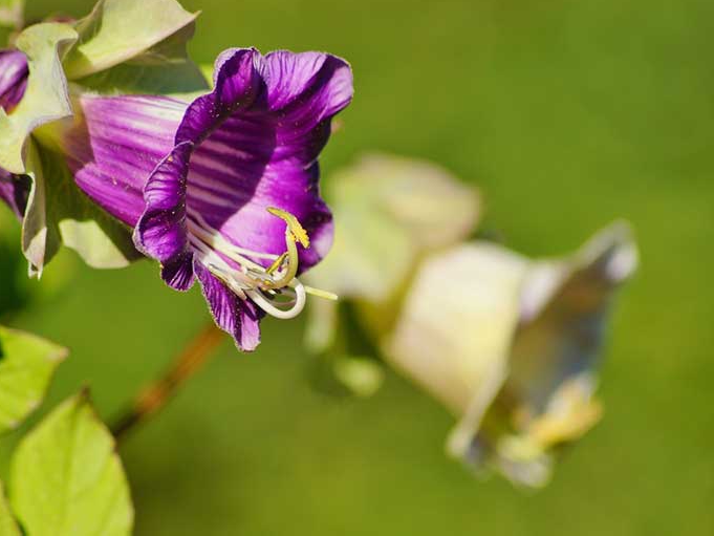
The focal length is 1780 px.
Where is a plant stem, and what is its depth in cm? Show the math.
Position in the image: (169, 381)
Edges: (114, 437), (219, 329)
Span in the image = √((219 − 114)² + (437 − 329)²) = 151 px
Physical span ≈ 2.6 cm
Distance = focal length × physical span / span in the image = 1780 × 2.6 / 151 = 30.6 cm
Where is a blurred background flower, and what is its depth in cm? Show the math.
Position in the image: (512, 345)
Edges: (459, 456), (610, 226)
Span in the image = √((610 − 459)² + (456 − 226)²) = 275 px
Physical span ≈ 5.9 cm
Distance = focal length × physical span / span in the image = 1780 × 5.9 / 275 = 38.2 cm
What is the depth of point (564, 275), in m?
0.36
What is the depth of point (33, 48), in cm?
23.4
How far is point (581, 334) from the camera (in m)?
0.39
